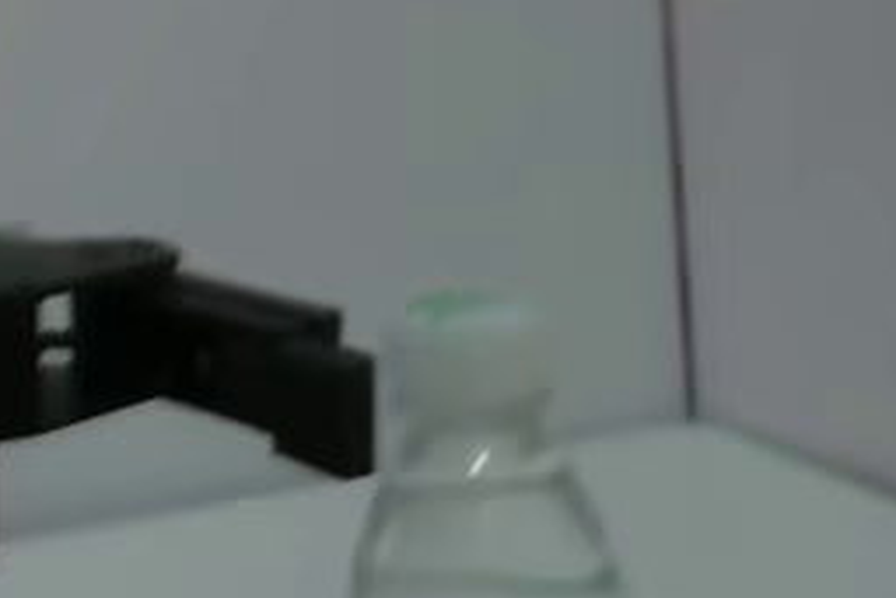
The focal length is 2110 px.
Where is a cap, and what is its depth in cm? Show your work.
Location: (470, 351)
Edges: (469, 295), (469, 414)
Apparent span = 414 − 295 = 119 px
True span ≈ 2.4 cm
Distance = focal length × true span ÷ apparent span = 2110 × 2.4 ÷ 119 = 42.6 cm
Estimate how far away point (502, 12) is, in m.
0.898
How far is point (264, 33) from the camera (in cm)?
86.2
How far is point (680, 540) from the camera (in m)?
0.807
